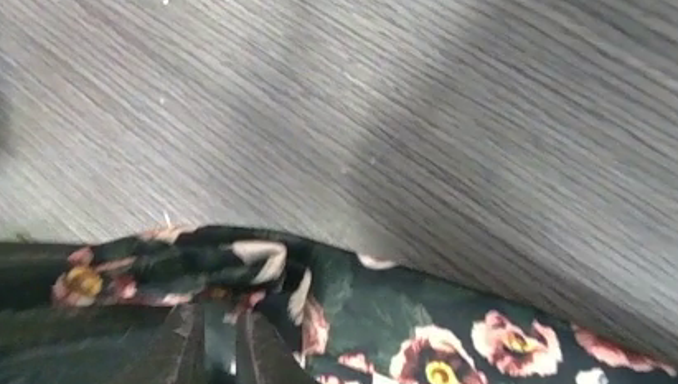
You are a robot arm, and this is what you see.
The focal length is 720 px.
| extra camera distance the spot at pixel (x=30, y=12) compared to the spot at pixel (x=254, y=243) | 0.074 m |
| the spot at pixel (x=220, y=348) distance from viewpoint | 0.145 m |
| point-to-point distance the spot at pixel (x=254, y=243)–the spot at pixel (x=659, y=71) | 0.083 m |
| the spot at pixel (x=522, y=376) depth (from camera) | 0.154 m |
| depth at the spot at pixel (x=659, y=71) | 0.134 m |
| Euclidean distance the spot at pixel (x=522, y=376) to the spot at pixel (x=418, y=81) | 0.066 m |
